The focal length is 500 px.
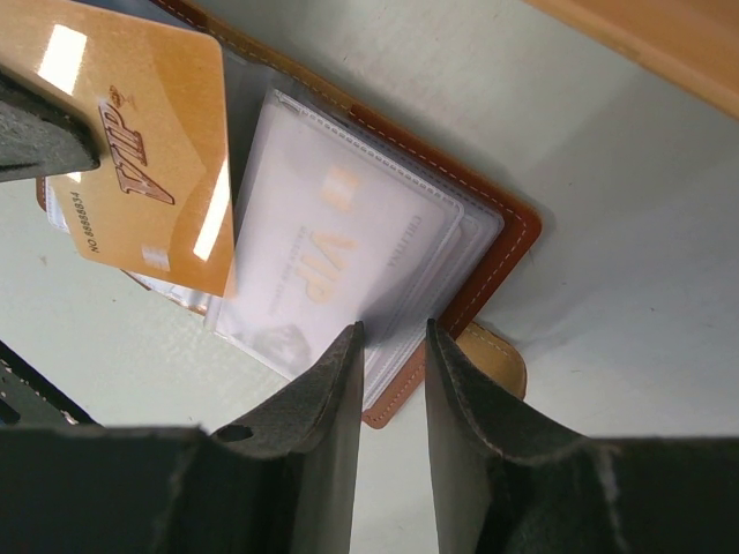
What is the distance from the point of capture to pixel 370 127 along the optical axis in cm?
12.8

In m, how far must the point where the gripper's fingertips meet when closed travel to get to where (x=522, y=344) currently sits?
0.039

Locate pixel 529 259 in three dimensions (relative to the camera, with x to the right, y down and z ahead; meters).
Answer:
(0.043, -0.005, 0.133)

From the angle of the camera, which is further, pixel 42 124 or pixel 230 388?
pixel 230 388

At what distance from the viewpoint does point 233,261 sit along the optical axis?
156 mm

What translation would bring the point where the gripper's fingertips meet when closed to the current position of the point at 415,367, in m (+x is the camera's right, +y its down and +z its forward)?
(0.008, 0.013, 0.013)

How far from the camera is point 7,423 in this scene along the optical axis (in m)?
0.316

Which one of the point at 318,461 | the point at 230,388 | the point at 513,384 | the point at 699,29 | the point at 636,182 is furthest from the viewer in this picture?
the point at 230,388

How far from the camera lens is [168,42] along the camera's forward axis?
108mm

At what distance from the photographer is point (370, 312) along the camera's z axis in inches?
5.77

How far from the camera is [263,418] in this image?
0.080m

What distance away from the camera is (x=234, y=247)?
0.153 meters

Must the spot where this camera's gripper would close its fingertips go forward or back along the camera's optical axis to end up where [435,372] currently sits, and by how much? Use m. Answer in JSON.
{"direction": "back", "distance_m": 0.039}

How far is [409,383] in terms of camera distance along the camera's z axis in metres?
0.169

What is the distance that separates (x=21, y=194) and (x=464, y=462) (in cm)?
21.1

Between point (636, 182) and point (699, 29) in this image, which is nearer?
point (699, 29)

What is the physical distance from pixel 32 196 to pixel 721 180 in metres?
0.231

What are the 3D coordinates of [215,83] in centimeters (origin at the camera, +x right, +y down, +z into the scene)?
(-3.4, -4.3, 11.3)

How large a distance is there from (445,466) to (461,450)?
2.3 centimetres

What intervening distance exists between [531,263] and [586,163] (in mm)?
31

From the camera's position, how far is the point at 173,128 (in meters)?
0.125

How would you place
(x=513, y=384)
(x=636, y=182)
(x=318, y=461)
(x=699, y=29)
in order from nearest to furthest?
(x=318, y=461), (x=699, y=29), (x=636, y=182), (x=513, y=384)

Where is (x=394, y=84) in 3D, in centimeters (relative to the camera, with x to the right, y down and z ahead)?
(0.6, -4.8, 12.4)

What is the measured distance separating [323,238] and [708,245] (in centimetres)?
9.7

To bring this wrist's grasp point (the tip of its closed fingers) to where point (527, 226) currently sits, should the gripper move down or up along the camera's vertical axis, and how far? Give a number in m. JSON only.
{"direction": "up", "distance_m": 0.030}

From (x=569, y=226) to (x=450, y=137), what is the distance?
3.8cm

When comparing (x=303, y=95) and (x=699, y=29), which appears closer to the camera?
(x=699, y=29)
